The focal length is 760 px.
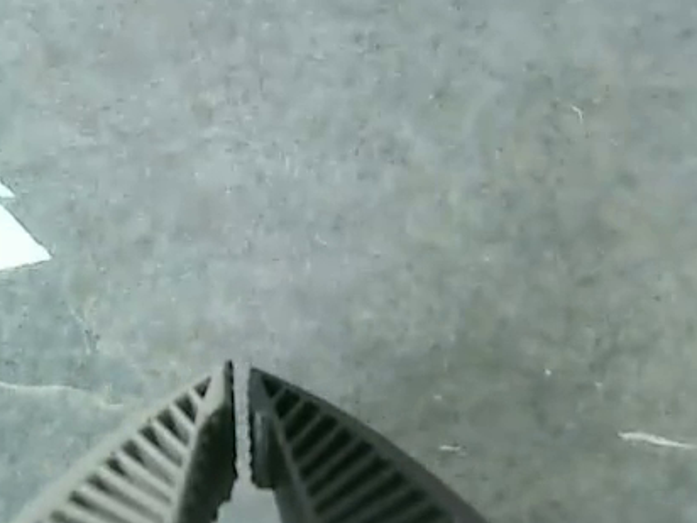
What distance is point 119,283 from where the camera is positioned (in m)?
0.207

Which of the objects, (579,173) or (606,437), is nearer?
(606,437)

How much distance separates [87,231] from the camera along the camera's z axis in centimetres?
21.2

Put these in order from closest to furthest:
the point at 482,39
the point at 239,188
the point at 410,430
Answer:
1. the point at 410,430
2. the point at 239,188
3. the point at 482,39

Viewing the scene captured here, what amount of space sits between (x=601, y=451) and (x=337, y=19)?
15.0 centimetres

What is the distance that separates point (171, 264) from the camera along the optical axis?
0.210 meters

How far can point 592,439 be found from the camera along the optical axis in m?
0.201

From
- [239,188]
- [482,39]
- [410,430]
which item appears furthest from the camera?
[482,39]

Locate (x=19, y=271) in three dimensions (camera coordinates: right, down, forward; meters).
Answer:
(-0.091, 0.003, 0.207)

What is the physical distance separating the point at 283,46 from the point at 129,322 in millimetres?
100

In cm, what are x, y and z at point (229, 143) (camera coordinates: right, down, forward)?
(-3.6, -3.5, 22.6)

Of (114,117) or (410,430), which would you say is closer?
(410,430)

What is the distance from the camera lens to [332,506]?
98mm

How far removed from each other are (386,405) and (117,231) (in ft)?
0.293

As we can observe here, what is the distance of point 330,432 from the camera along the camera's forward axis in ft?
0.372

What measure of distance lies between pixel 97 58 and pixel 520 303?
0.147 meters

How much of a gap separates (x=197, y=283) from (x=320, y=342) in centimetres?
3.8

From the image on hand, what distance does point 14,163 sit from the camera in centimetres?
21.8

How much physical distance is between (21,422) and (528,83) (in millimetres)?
176

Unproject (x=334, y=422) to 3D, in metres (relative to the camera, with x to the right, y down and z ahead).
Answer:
(-0.002, 0.025, 0.116)

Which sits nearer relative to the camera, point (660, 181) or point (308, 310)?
point (308, 310)

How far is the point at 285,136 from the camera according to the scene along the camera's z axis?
228mm

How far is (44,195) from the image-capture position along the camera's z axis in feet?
0.706
